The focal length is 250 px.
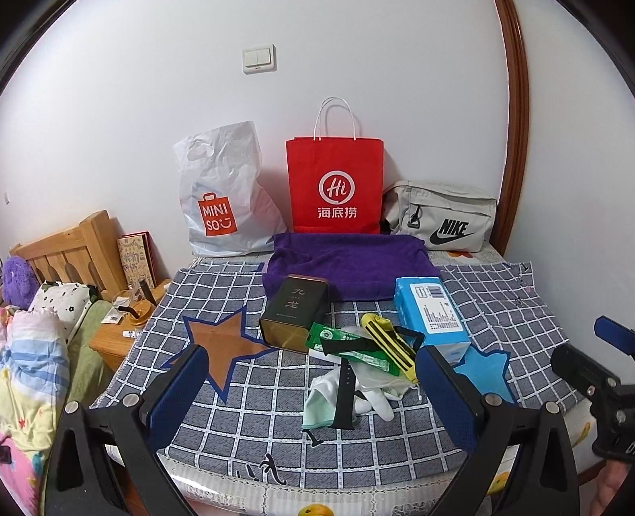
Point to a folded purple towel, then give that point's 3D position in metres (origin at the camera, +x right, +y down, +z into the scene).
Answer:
(349, 265), at (0.073, 0.016, 0.563)

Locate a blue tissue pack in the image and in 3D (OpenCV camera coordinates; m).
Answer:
(431, 315), at (0.178, 0.086, 0.346)

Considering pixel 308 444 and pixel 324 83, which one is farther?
pixel 324 83

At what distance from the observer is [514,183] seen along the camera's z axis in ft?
2.02

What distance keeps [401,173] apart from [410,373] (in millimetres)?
586

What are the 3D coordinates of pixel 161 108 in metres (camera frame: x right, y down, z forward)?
(-0.470, -0.472, 0.543)

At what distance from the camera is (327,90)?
1.817 ft

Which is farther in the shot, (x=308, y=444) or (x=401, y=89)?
(x=401, y=89)

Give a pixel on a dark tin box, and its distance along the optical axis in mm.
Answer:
(295, 315), 349 mm

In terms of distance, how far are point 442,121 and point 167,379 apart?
80.5 centimetres

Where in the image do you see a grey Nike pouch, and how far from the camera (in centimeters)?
(441, 216), 58.5 centimeters

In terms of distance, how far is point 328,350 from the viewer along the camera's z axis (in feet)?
0.94

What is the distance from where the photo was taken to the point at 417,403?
274mm

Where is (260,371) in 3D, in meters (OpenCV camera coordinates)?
(-0.085, 0.166, 0.331)

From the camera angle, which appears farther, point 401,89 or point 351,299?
point 401,89

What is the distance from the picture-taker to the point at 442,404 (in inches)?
2.96

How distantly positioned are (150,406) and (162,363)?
0.35 meters

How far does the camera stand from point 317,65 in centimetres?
51.5

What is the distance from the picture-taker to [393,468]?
19.9 centimetres

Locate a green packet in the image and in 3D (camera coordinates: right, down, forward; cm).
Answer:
(349, 351), at (4.0, 11.5, 28.9)

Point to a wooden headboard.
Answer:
[76, 250]

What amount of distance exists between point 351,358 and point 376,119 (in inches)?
23.89

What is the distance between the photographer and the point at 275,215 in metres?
0.61
